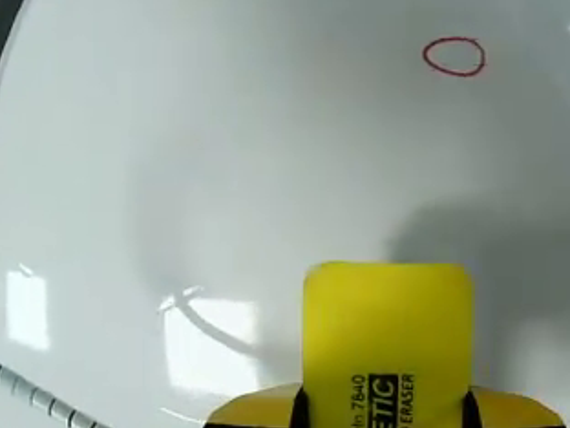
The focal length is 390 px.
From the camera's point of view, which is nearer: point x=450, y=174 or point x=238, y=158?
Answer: Point x=450, y=174
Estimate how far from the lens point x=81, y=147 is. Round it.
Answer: About 9in
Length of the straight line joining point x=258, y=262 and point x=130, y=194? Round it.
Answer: About 3in
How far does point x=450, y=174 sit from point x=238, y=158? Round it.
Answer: About 4in
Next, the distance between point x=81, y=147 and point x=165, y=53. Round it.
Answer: About 3in
